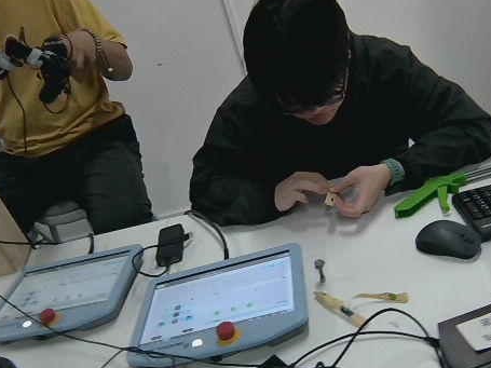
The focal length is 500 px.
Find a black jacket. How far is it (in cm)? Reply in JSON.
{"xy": [398, 101], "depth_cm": 104.9}
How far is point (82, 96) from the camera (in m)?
1.44
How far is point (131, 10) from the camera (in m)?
2.05
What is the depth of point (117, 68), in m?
1.48
